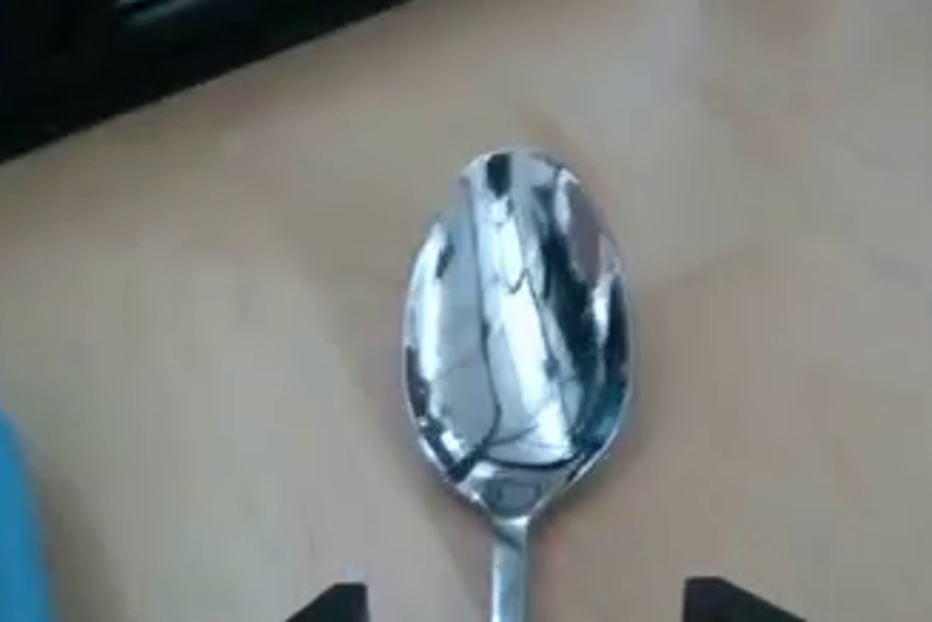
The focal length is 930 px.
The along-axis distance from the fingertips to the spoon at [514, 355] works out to 5.5 cm.
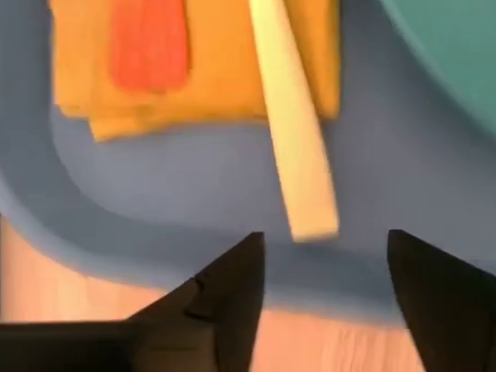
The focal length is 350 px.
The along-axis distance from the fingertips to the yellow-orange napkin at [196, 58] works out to 4.6 cm.
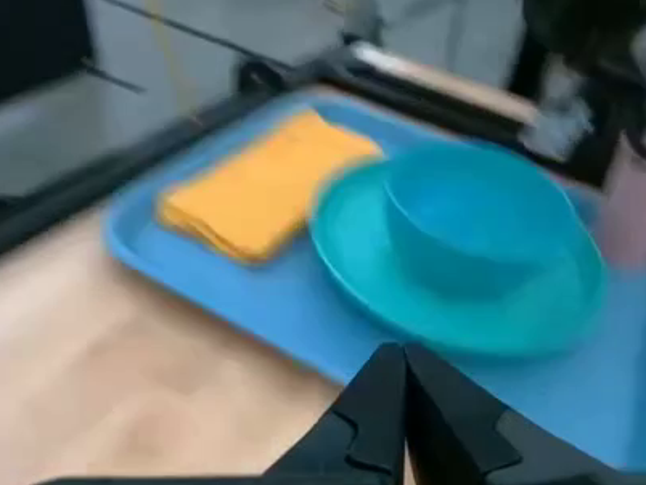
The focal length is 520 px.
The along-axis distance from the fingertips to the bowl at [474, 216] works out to 34.8 cm.
